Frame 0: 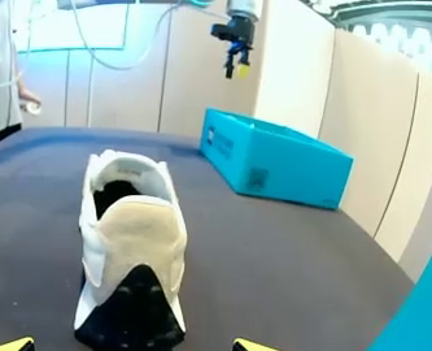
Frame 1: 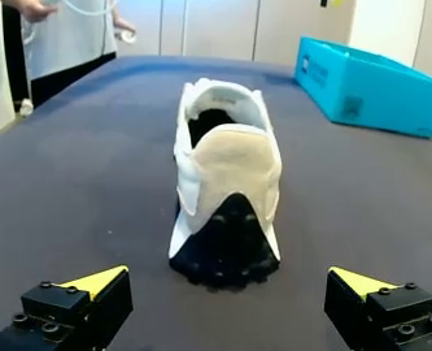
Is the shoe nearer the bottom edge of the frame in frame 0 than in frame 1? yes
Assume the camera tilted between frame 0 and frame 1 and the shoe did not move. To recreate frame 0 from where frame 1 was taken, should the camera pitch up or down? up
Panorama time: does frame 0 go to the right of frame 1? yes
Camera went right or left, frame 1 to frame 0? right
